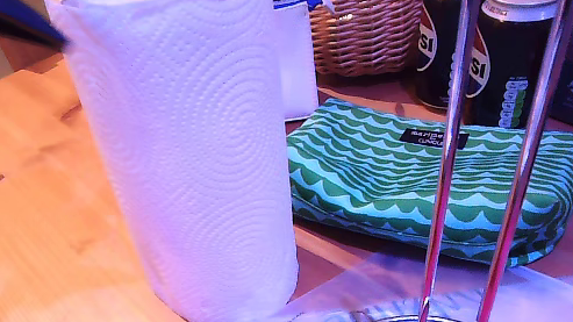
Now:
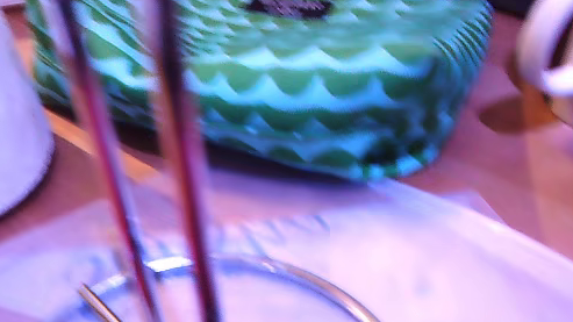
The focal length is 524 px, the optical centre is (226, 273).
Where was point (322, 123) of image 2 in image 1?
[482, 236]
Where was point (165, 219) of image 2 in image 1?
[377, 292]
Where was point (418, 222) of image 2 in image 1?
[546, 295]
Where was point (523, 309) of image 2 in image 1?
out of view
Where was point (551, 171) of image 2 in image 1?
out of view
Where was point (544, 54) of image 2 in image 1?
out of view
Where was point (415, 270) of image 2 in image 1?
out of view
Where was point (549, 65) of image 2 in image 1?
out of view
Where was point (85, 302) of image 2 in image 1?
out of view
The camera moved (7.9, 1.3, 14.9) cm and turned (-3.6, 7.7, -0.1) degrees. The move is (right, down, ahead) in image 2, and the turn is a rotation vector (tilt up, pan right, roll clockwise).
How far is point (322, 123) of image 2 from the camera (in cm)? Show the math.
In image 1: (482, 236)
Lens distortion: small
Without the rotation = (482, 236) rotated by (3.6, -7.7, 0.1) degrees = (401, 206)
Parallax in y = 206 − 123 = 83 px
Pixels from centre = 206 − 273 = -67 px
Depth = (focal length × move down − pixels from centre × move ahead) ÷ parallax = (524 × 1.3 − (-67) × 14.9) ÷ 83 = (681.2 − (-998.3)) ÷ 83 = 1679.5 ÷ 83 = 20.2 cm
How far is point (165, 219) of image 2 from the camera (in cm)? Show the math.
In image 1: (377, 292)
Lens distortion: small
Without the rotation = (377, 292) rotated by (3.6, -7.7, 0.1) degrees = (303, 259)
Parallax in x = 303 − 165 = 138 px
Pixels from centre = 303 − 226 = 77 px
Depth = (focal length × move right − pixels from centre × move ahead) ÷ parallax = (524 × 7.9 − 77 × 14.9) ÷ 138 = (4139.6 − 1147.3) ÷ 138 = 2992.3 ÷ 138 = 21.7 cm
